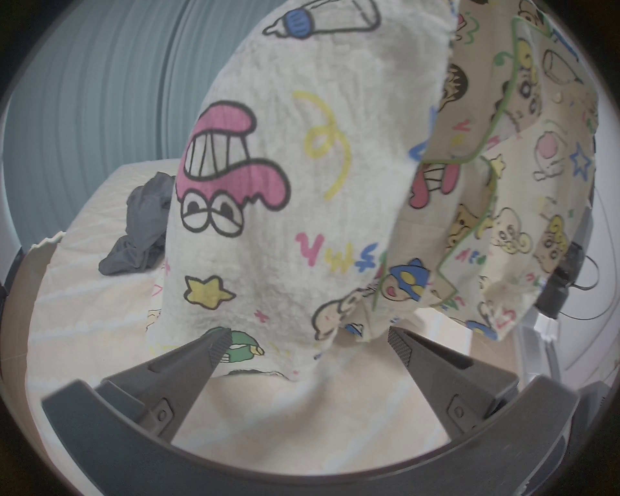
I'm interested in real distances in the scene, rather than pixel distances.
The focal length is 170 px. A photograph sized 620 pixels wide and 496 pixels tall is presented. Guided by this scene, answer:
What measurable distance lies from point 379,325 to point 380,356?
0.253ft

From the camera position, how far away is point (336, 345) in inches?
7.39

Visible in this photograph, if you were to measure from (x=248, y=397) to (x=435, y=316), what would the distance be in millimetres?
335

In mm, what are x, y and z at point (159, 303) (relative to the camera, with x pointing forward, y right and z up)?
(165, -196, -72)

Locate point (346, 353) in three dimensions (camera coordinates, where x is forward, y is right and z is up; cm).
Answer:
(18.1, 4.4, -12.9)

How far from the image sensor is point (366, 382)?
0.502ft

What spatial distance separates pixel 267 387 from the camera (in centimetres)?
13.3

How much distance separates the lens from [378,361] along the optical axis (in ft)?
0.584

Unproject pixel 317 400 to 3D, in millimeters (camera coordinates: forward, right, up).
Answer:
(131, 8, -153)

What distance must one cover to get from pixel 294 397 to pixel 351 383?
6.6 cm

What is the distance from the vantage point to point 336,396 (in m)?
0.137

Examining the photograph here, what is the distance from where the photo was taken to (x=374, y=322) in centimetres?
14.9

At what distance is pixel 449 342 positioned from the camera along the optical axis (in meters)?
0.218

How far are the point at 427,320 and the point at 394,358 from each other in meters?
0.123

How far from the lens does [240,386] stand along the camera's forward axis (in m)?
0.128

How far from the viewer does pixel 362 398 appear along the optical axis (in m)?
0.137

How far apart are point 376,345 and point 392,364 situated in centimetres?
3.4
